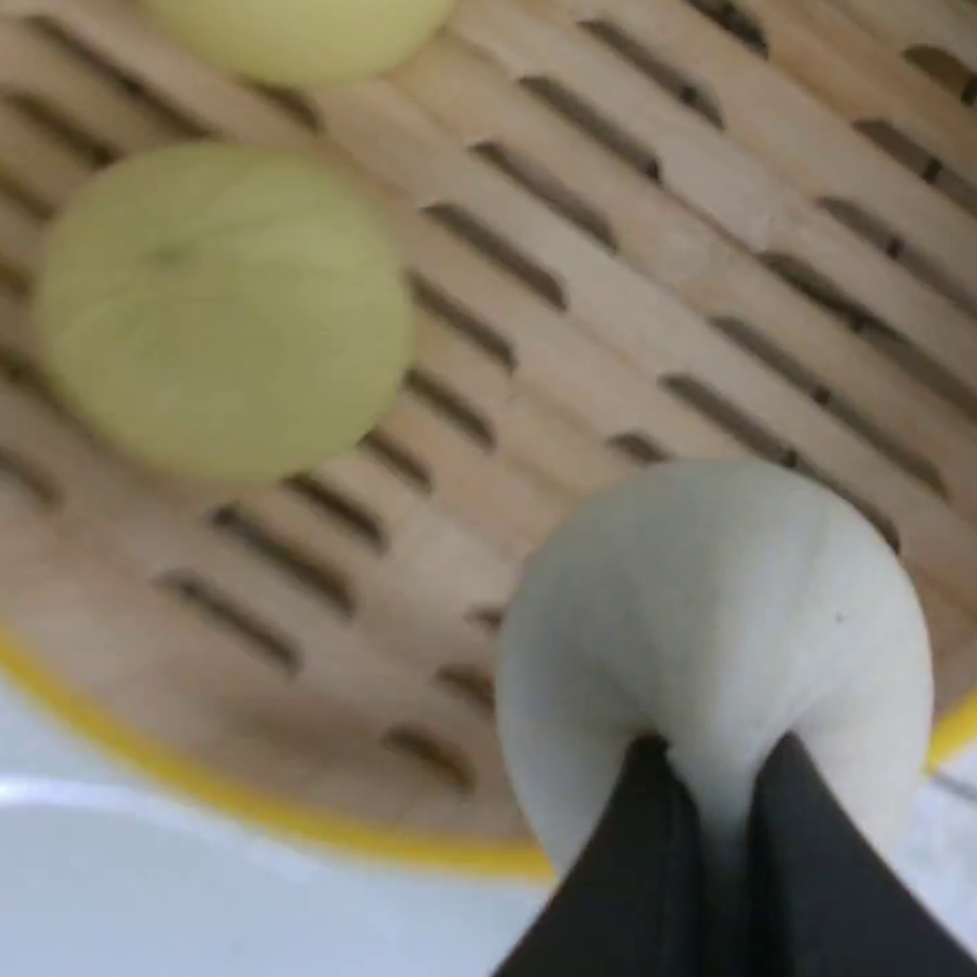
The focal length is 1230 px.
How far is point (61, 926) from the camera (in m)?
0.25
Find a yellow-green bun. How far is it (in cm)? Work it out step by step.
Pixel: (221, 303)
Opposite edges: (200, 476), (251, 149)
Size in pixels = √((251 - 200)² + (476 - 149)²) = 331 px
Physical size ≈ 5.4 cm
Distance from the camera = focal length × physical size / size in pixels = 1230 × 5.4 / 331 = 20.1 cm
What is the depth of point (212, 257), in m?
0.20
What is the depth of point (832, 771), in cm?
11.4
